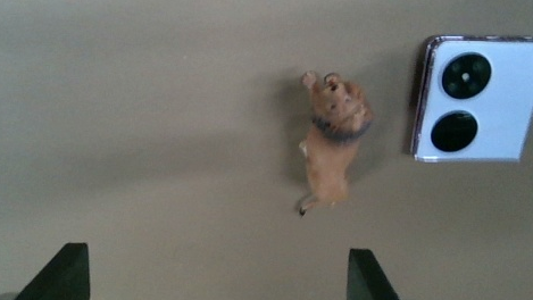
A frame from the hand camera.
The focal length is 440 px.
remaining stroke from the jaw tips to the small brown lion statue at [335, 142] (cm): 8.5
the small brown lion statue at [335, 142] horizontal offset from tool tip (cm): right by 6.0
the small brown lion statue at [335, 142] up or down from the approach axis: up
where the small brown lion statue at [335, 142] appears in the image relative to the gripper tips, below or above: above
